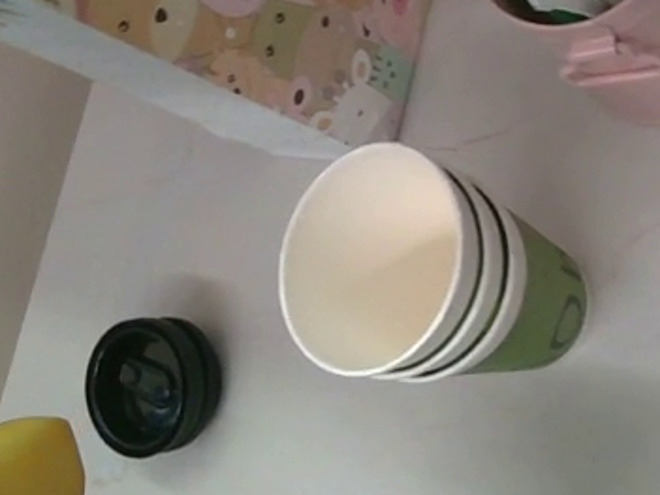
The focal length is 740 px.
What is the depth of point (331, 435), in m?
0.44
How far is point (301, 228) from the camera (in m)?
0.30
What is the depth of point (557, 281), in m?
0.32
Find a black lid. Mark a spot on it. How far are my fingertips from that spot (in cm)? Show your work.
Where the fingertips would meet: pixel (445, 458), depth ≈ 9.4 cm
Black lid: pixel (151, 367), depth ≈ 49.9 cm
Ahead = object depth − fingertip depth = 49.9 − 9.4 = 40.5 cm
Right of the fingertips ≈ -19.3 cm
Down from the fingertips ≈ 8.4 cm
Distance = √(ahead² + right² + down²) = √(40.5² + (-19.3)² + 8.4²) = 45.6 cm
